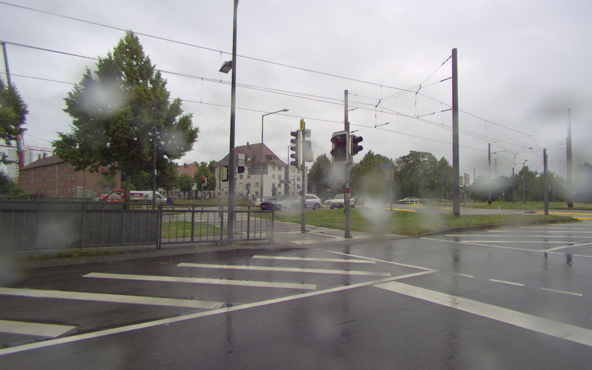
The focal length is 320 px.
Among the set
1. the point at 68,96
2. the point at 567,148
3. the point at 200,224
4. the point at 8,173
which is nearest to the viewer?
the point at 200,224

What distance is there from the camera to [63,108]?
25749mm

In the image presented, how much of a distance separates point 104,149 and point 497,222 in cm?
2747

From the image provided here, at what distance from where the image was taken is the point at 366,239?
9399 millimetres

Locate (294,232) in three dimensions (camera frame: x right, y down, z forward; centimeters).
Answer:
(-4, 153, 1085)

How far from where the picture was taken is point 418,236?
10346 millimetres

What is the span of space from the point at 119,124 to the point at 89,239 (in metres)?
20.7

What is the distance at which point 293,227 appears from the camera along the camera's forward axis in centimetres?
1260

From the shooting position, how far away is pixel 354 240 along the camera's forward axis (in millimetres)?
9287

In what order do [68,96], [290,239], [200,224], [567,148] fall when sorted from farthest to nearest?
1. [567,148]
2. [68,96]
3. [200,224]
4. [290,239]

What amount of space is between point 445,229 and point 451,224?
38 cm

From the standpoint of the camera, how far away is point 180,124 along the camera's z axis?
2965 centimetres

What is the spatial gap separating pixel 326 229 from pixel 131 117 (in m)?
21.4

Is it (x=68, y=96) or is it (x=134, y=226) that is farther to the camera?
(x=68, y=96)

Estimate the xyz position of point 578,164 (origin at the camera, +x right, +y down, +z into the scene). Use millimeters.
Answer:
(63621, -4354, 73555)

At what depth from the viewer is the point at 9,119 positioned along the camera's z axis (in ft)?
78.5

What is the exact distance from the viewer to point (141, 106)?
2564cm

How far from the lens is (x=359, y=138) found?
32.5 feet

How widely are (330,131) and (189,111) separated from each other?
23849mm

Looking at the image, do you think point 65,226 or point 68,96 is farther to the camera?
point 68,96

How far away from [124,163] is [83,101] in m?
5.72

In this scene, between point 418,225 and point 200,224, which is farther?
point 200,224

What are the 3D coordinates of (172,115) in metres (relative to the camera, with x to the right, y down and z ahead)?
(-11.39, -6.11, 29.75)
